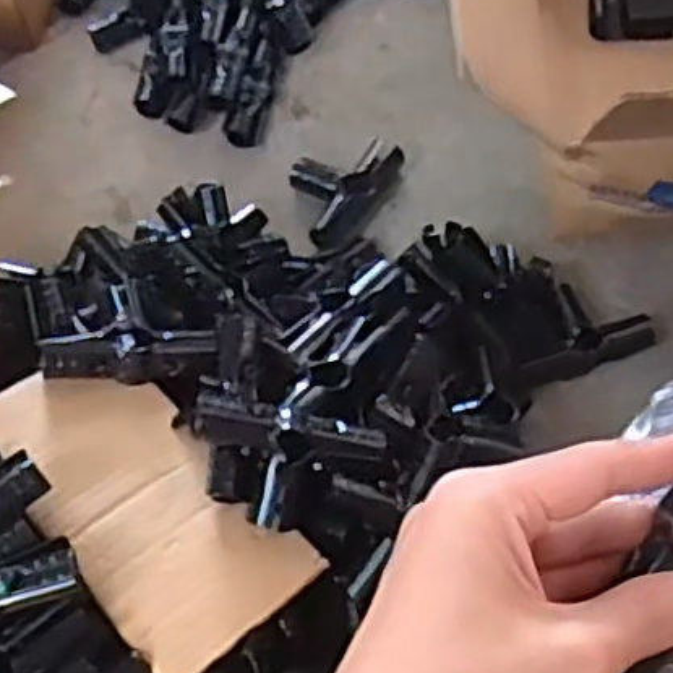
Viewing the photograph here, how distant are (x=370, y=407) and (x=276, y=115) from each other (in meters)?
0.49

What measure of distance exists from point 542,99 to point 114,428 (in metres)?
0.52

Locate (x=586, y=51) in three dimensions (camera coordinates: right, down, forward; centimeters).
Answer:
(25.5, -28.8, 107.2)

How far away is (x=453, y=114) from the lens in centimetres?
114.1

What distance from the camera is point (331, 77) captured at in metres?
1.16

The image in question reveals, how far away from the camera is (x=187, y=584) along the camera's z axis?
69.1cm

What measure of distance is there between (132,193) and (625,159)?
1.587ft

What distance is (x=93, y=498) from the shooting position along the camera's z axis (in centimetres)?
71.8

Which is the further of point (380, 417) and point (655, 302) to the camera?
point (655, 302)

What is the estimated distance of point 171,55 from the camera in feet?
3.70

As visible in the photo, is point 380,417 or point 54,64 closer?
point 380,417

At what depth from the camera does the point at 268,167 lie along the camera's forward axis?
1.09 meters

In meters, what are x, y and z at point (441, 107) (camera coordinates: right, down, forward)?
(0.116, -0.246, 1.146)

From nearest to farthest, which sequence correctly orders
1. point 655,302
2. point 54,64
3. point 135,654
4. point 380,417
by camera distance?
point 135,654, point 380,417, point 655,302, point 54,64

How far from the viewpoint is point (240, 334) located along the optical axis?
2.460 feet

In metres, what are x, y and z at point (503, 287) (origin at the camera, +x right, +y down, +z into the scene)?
(0.151, -0.042, 0.930)

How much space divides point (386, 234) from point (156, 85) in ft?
0.99

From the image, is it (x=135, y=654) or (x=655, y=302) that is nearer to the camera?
(x=135, y=654)

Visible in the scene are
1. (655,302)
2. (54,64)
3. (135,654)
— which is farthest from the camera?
(54,64)

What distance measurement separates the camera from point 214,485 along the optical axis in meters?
0.73

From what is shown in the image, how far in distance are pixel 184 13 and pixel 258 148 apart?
181 mm

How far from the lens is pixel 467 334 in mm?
900

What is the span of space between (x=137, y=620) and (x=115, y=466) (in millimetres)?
118
